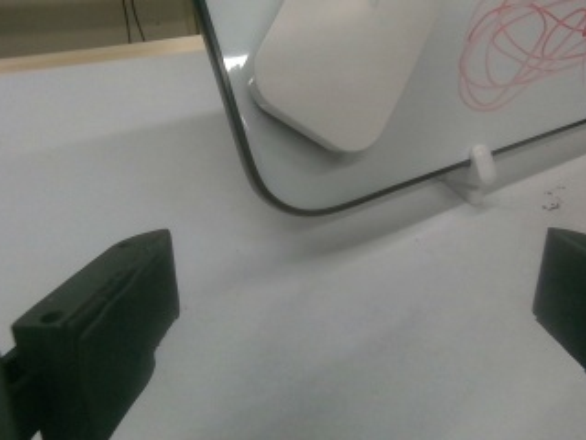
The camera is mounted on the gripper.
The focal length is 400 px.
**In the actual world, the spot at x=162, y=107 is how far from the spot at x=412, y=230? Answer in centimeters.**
About 21.1 centimeters

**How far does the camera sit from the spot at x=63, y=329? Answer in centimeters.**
About 5.9 centimeters

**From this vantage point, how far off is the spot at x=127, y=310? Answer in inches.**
About 2.9 inches

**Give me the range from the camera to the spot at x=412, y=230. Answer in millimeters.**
About 218 millimeters

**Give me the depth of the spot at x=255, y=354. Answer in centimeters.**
About 16.8 centimeters

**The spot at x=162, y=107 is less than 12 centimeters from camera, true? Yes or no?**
No

